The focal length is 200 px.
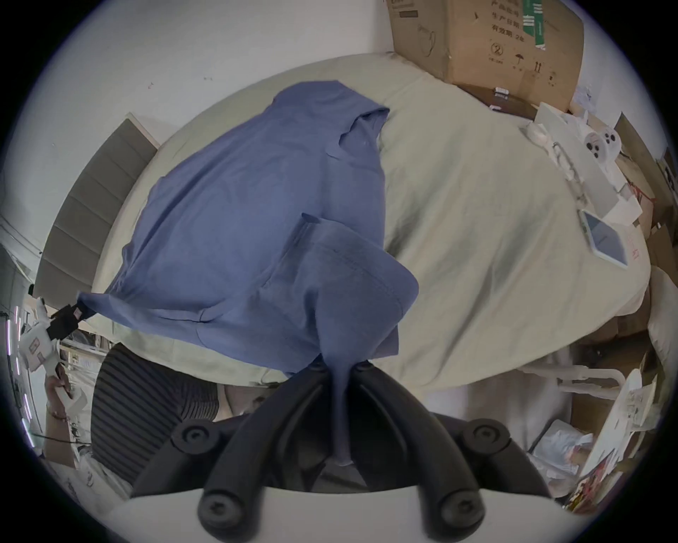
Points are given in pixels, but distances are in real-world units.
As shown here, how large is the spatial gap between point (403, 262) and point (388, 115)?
0.899 feet

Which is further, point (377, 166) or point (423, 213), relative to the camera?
point (377, 166)

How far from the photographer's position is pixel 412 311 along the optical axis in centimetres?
16.0

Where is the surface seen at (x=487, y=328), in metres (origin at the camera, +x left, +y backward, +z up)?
(-0.130, -0.140, -0.050)

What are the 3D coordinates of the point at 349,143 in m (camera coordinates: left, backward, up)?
(-0.015, -0.235, 0.173)

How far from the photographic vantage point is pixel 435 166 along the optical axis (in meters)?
0.208

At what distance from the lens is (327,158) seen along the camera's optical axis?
23.2 cm

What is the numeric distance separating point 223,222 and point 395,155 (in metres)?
0.245

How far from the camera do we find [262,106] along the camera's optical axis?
0.410 meters

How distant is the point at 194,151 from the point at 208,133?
10.3 centimetres

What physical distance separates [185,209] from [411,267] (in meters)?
0.370

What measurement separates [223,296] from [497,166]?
1.266 ft

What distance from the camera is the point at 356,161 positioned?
220mm

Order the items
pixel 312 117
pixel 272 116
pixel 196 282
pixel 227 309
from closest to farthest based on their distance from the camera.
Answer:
1. pixel 227 309
2. pixel 196 282
3. pixel 312 117
4. pixel 272 116

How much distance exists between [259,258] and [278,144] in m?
0.205

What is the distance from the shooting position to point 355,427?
0.078 m

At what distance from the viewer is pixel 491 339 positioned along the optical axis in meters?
0.137

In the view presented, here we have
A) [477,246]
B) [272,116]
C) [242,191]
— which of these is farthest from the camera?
[272,116]

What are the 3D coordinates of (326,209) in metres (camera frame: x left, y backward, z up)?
(0.013, -0.202, 0.065)

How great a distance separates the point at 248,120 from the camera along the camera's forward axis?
37.0cm

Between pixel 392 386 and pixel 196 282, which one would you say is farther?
pixel 196 282

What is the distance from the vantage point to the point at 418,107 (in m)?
0.265

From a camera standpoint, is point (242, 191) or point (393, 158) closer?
point (393, 158)
